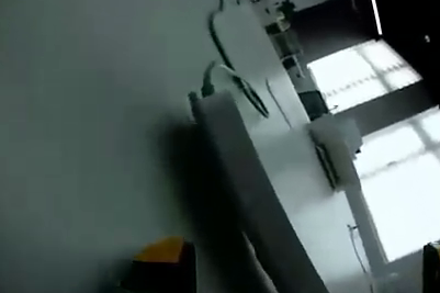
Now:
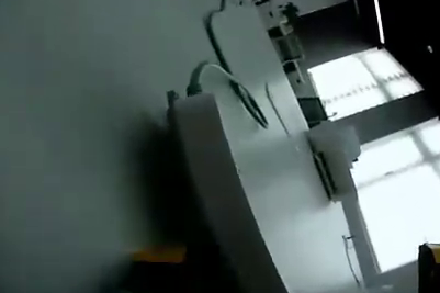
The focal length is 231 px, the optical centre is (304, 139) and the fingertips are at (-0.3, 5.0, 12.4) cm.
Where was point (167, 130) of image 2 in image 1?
[192, 129]
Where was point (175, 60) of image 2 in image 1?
[185, 62]
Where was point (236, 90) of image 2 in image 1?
[239, 84]
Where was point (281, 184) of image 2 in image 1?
[286, 176]
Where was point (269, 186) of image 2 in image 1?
[274, 178]
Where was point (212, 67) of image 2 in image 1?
[217, 66]
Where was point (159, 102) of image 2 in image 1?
[178, 103]
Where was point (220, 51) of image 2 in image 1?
[222, 48]
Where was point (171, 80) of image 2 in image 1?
[183, 79]
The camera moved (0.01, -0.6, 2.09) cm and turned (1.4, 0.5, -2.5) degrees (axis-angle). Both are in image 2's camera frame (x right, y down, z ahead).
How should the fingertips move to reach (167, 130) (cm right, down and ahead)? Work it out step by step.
Same point in image 1: (192, 129)
Lens distortion: too large to triangulate
Estimated depth ≈ 14.0 cm
Right of the camera ≈ -9.6 cm
Down from the camera ≈ -0.6 cm
Offset = (right, down, depth) - fingertips = (-9.6, -0.6, 14.0) - (-0.3, 5.0, 12.4) = (-9.3, -5.6, 1.6) cm
Would the fingertips close on that exact spot? no
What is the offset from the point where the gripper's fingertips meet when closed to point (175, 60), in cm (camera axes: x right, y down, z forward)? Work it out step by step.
Same point in image 1: (185, 62)
Lens distortion: too large to triangulate
Estimated depth ≈ 17.3 cm
Right of the camera ≈ -11.5 cm
Down from the camera ≈ -7.0 cm
Offset = (right, down, depth) - fingertips = (-11.5, -7.0, 17.3) - (-0.3, 5.0, 12.4) = (-11.2, -12.0, 4.9) cm
Would the fingertips close on that exact spot? no
